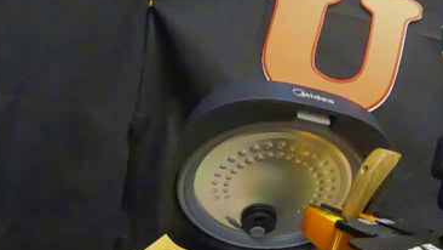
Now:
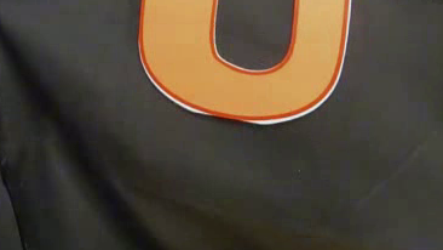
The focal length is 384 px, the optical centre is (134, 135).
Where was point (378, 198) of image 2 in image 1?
[409, 179]
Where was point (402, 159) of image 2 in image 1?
[428, 151]
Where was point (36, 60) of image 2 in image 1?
[184, 52]
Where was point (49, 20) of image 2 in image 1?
[200, 26]
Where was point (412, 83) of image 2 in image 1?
[438, 98]
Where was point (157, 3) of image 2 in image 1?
[280, 27]
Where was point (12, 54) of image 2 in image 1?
[165, 45]
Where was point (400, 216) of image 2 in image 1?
[423, 196]
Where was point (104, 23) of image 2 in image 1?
[240, 35]
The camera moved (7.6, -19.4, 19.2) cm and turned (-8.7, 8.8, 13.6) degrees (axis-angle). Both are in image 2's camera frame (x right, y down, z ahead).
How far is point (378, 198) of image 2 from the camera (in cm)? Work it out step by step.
Same point in image 1: (409, 179)
Lens distortion: too large to triangulate
Estimated depth ≈ 41.2 cm
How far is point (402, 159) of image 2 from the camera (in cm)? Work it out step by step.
Same point in image 1: (428, 151)
Lens distortion: too large to triangulate
Estimated depth ≈ 38.7 cm
